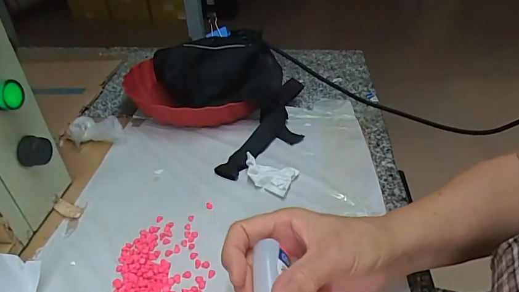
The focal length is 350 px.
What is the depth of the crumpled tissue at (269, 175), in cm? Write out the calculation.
Endpoints: (246, 155), (299, 174)
Physical span ≈ 6.7 cm
Apparent span = √((299 - 246)² + (174 - 155)²) = 56 px
Depth = focal length · physical span / apparent span = 350 · 6.7 / 56 = 41.9 cm
